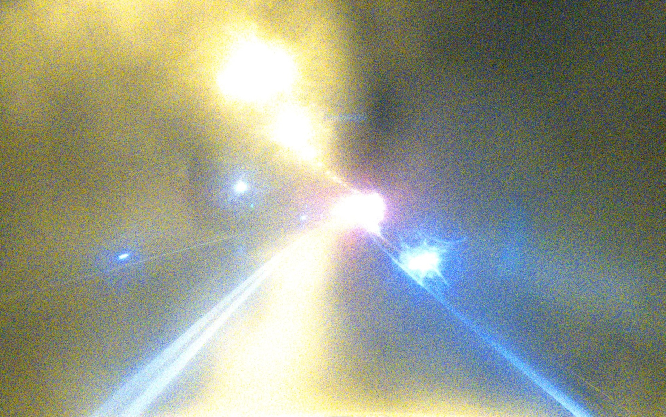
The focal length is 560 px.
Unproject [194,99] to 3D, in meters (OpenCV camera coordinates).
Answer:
(-4.64, -3.25, 18.03)

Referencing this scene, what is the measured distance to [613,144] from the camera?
7.42 metres

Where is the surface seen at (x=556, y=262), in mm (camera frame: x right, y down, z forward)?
(3479, 876, 8928)

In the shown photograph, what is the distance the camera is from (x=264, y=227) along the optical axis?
38627 mm

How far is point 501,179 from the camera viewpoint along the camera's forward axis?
39.9ft

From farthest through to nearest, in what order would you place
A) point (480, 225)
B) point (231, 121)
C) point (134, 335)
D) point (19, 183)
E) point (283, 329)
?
point (231, 121) > point (480, 225) > point (19, 183) > point (283, 329) > point (134, 335)

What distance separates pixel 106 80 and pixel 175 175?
917cm

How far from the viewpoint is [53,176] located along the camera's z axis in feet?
44.6

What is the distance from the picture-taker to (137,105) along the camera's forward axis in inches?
701

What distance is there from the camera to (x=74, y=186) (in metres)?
14.8

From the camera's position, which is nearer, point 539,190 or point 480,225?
point 539,190

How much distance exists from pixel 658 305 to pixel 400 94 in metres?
13.3

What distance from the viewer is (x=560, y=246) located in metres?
9.01

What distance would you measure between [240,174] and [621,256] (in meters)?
39.4

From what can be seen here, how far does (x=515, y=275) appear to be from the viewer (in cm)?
1134

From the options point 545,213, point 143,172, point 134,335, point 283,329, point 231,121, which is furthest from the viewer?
point 231,121

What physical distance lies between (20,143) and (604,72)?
11.4 meters

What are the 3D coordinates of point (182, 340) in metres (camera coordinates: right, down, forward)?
(-1.76, 1.46, 6.33)

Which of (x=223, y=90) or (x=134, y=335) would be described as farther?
(x=223, y=90)

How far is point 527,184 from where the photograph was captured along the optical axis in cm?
1057

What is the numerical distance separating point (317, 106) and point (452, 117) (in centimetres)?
688

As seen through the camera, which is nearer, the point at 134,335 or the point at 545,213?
the point at 134,335

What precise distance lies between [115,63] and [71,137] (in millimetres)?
2187
